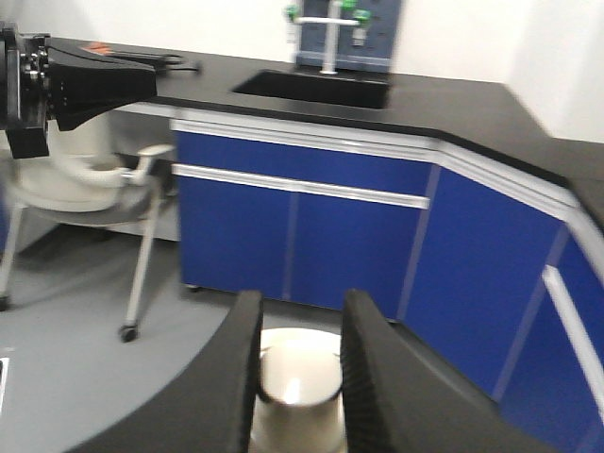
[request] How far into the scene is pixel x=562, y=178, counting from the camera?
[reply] About 97 centimetres
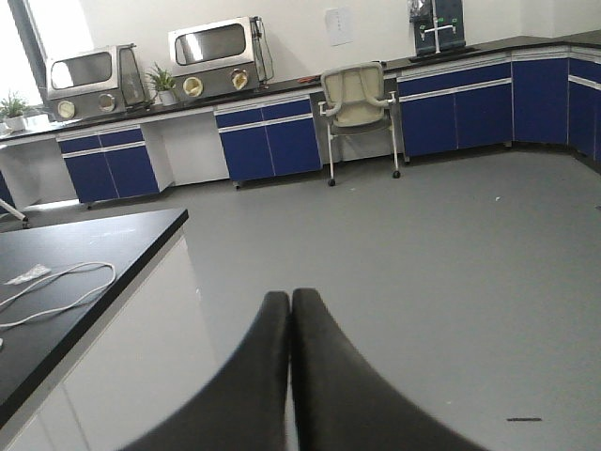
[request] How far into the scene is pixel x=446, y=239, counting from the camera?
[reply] About 238 centimetres
